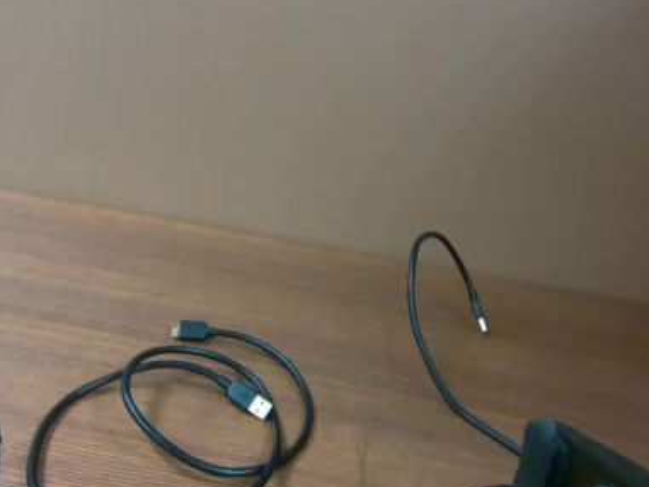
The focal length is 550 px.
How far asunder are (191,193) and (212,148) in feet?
0.189

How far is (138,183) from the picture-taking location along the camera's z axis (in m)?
0.608

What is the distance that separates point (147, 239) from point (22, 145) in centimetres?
18.6

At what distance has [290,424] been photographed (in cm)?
36.8

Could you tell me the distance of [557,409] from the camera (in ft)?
1.487

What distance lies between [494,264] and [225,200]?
32.0 cm

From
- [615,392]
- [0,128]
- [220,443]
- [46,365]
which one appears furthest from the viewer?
[0,128]

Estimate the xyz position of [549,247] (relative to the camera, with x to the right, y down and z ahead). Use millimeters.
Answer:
(254, 5, 658)

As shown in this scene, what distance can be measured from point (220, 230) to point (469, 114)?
0.294 meters

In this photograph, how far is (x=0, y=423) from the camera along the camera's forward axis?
31.0cm

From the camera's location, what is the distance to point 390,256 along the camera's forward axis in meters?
0.655

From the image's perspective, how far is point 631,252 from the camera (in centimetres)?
66.3

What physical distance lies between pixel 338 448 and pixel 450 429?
0.091 meters

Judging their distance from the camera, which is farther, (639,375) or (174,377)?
(639,375)

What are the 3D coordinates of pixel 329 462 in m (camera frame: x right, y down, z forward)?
(0.002, 0.136, 0.345)

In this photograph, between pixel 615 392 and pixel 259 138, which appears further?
pixel 259 138

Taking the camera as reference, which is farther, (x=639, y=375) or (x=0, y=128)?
(x=0, y=128)

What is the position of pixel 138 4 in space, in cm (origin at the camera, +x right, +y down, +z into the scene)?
(-18.5, -23.9, 53.2)

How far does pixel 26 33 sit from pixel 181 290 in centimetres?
31.8

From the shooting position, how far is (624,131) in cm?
60.5

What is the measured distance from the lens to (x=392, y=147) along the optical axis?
23.72 inches

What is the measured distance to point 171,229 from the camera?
599mm

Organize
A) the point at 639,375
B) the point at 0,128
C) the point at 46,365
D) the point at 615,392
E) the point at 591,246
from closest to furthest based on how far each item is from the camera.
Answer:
1. the point at 46,365
2. the point at 615,392
3. the point at 639,375
4. the point at 0,128
5. the point at 591,246
